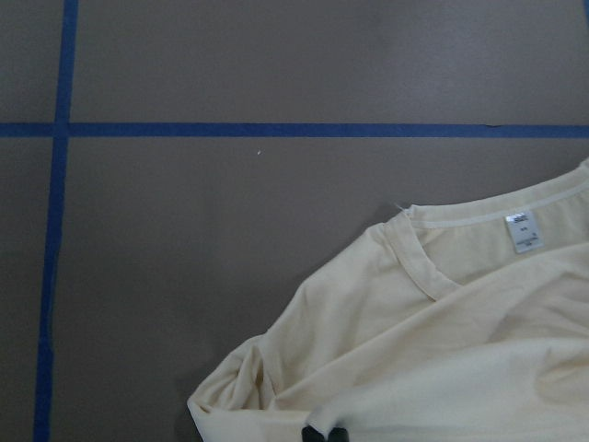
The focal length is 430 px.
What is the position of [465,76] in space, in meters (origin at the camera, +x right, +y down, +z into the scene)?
(0.126, -0.108, 0.316)

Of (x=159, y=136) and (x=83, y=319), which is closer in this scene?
(x=83, y=319)

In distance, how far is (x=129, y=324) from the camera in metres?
0.272

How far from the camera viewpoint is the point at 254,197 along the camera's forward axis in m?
0.291

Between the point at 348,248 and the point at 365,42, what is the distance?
154 mm

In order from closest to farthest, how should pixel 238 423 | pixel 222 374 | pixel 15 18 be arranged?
pixel 238 423 → pixel 222 374 → pixel 15 18

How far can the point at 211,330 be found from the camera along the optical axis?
0.899 ft

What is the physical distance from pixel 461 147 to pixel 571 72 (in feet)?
0.362

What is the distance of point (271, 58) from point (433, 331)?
0.219m

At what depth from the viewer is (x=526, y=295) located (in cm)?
27.9

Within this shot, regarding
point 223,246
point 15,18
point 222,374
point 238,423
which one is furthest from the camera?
point 15,18

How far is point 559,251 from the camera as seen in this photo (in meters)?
0.285

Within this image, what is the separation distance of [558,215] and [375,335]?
152 mm

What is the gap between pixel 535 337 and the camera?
0.275m

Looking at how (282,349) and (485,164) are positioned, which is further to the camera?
(485,164)

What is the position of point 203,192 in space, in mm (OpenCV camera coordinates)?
(-61, -21, 289)

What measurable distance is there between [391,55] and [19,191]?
27.5 centimetres

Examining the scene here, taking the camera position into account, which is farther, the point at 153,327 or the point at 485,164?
the point at 485,164

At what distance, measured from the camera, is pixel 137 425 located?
0.261 metres

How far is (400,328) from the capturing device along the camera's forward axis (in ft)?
0.907

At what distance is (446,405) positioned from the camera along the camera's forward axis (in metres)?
0.244

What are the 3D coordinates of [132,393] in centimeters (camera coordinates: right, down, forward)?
(-10.0, 10.5, 26.4)

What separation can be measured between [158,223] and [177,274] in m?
0.037
